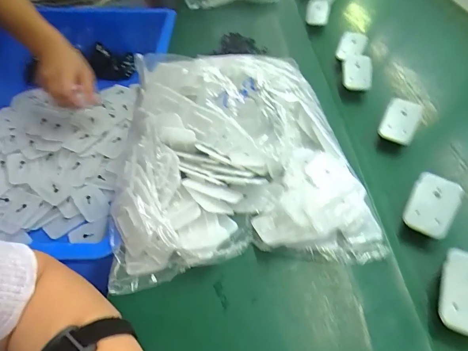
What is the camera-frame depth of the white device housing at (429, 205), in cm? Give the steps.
Edge pixels: (444, 178), (421, 233)
Physical size parallel to the image plane ≈ 6.5 cm
Apparent size = √((444 − 421)² + (233 − 178)²) = 60 px
Focal length ≈ 310 px
Distance from the camera = focal length × physical size / apparent size = 310 × 6.5 / 60 = 33.6 cm
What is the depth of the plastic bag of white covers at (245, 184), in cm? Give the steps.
Edge pixels: (110, 244), (387, 246)
Physical size parallel to the image plane ≈ 34.3 cm
Apparent size = √((387 − 110)² + (246 − 244)²) = 277 px
Distance from the camera = focal length × physical size / apparent size = 310 × 34.3 / 277 = 38.4 cm
